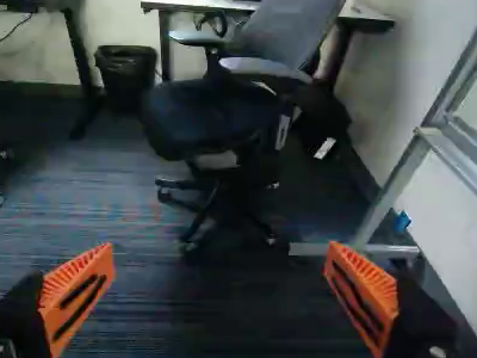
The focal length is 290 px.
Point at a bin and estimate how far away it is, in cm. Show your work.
Position in the image: (128, 67)
Edges: (125, 45), (125, 112)
Size in the image = 112 - 45 = 67 px
Actual size ≈ 42.7 cm
Distance from the camera = focal length * actual size / size in the image = 290 * 42.7 / 67 = 184.8 cm
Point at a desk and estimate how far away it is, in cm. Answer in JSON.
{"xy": [168, 0], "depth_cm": 136.4}
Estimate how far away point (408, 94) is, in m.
1.30
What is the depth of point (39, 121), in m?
1.87
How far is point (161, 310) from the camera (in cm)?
101.2
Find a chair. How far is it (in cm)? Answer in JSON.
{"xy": [221, 115], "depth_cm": 99.1}
